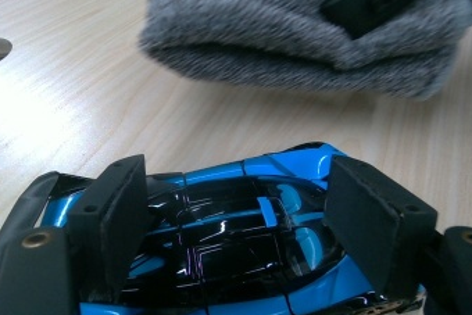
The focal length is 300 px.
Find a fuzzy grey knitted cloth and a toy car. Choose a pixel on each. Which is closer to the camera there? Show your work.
Fuzzy grey knitted cloth: pixel (254, 38), depth ~ 13.4 cm
Toy car: pixel (242, 261), depth ~ 8.3 cm
Depths: 8.3 < 13.4
Closer: toy car
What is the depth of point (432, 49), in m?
0.139
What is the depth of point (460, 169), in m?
0.150
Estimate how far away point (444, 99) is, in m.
0.184
